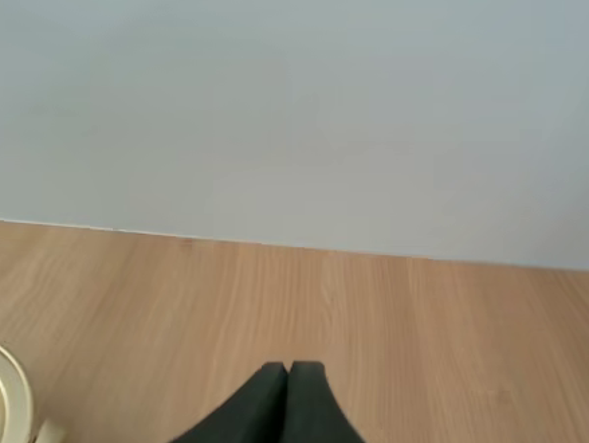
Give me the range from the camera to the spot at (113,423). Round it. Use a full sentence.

From where the picture was taken, the spot at (113,423) is about 35 cm away.

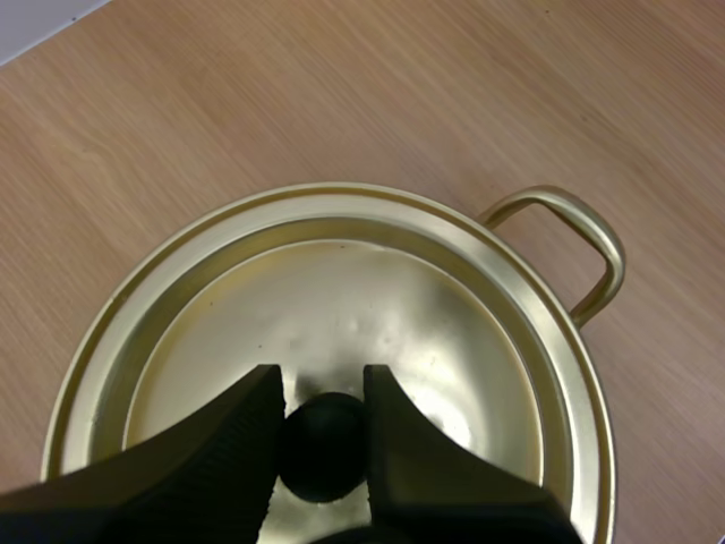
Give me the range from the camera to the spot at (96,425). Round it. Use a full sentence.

From where the picture was taken, the spot at (96,425) is about 14 cm away.

